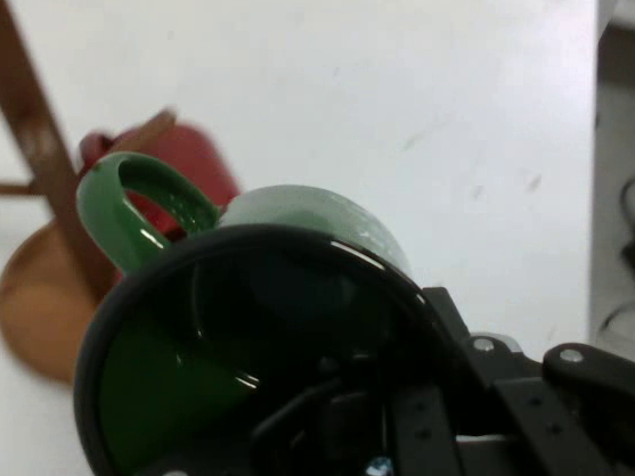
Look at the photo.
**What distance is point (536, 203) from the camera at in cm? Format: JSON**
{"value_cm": 56.3}

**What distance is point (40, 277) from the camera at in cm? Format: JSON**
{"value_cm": 47.7}

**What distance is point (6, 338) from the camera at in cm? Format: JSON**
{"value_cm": 45.6}

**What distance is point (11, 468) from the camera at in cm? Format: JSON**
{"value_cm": 41.8}

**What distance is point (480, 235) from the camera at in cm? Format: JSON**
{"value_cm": 54.4}

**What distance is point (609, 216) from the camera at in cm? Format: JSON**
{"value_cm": 138.3}

